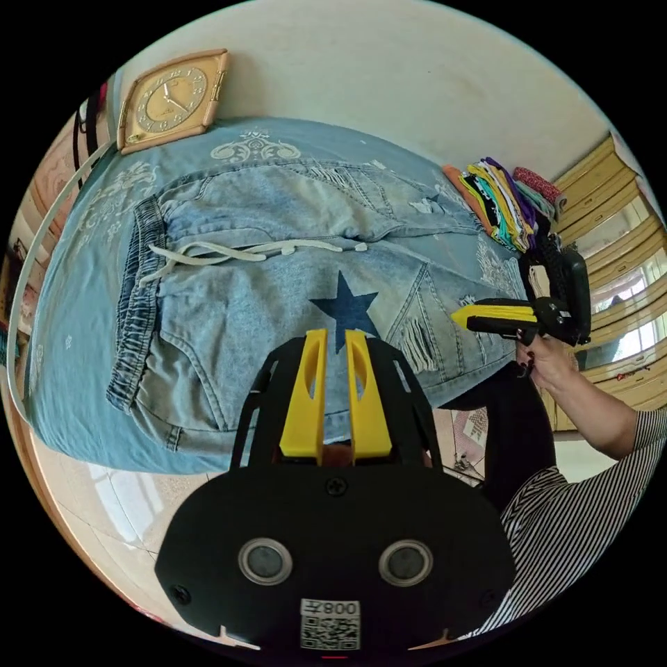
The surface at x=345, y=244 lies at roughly 30.4 centimeters from the camera.
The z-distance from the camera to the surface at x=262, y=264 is 26.0 centimeters.
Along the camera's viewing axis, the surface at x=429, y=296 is 35.6 centimeters out.
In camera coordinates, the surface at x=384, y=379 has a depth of 8.8 centimeters.
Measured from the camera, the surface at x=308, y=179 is 34.6 centimeters away.
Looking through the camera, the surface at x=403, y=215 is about 41.3 centimeters away.
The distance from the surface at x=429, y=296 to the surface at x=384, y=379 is 32.9 centimeters.
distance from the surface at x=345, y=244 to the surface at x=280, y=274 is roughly 12.4 centimeters
